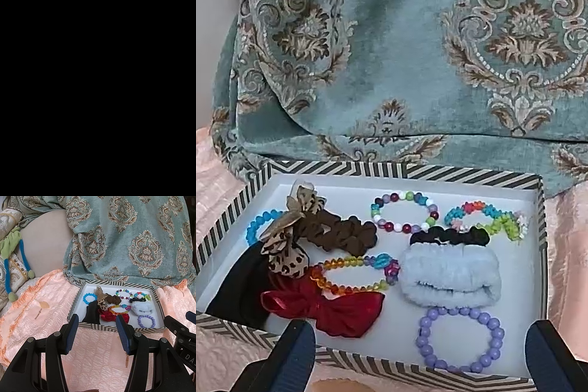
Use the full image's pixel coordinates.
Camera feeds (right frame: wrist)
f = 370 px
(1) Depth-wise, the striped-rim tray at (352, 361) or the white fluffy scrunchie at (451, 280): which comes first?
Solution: The striped-rim tray is nearer the lens.
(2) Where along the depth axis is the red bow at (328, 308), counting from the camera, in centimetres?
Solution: I'd estimate 28.7 centimetres.
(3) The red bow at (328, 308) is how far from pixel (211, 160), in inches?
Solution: Around 15.6 inches, point to point.
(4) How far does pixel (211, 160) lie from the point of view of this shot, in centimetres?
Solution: About 55.8 centimetres.
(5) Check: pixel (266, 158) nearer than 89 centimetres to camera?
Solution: yes
